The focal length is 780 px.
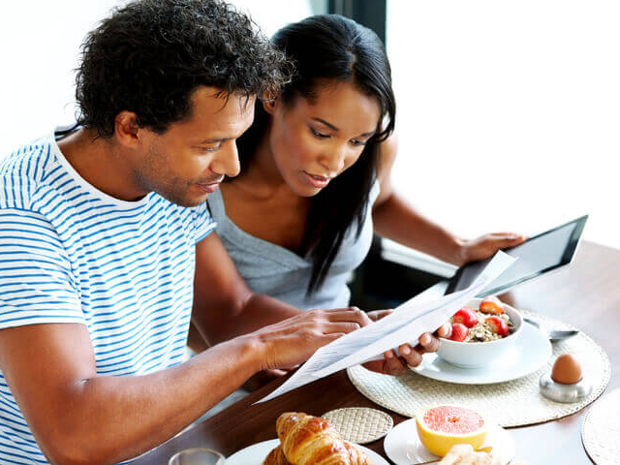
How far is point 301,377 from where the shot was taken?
1105 mm

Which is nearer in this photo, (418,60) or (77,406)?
(77,406)

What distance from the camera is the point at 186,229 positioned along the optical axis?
1.50 m

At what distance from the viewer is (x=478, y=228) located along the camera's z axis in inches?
119

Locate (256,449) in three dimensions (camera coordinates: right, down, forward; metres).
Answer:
(-0.08, 0.31, 1.12)

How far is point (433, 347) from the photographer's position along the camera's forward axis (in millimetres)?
1298

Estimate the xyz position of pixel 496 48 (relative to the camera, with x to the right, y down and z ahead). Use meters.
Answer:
(0.64, -0.63, 2.70)

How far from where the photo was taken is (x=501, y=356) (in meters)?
1.36

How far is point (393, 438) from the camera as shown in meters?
1.15

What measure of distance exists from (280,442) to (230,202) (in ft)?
2.64

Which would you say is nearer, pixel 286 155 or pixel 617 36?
pixel 286 155

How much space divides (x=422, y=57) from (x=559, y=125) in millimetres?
597

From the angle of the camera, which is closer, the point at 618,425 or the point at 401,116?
the point at 618,425

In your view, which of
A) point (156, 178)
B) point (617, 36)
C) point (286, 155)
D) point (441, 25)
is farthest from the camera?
point (441, 25)

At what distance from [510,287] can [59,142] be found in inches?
34.4

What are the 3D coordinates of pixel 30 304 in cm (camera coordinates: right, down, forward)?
(-39, 10, 109)

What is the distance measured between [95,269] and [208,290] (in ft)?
1.25

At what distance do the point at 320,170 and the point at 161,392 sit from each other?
650 mm

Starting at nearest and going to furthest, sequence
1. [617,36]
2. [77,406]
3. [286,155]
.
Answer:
[77,406] < [286,155] < [617,36]

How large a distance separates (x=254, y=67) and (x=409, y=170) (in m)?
1.97

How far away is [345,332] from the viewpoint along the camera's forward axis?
123cm

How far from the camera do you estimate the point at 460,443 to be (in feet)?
3.53

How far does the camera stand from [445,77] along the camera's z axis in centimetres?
288
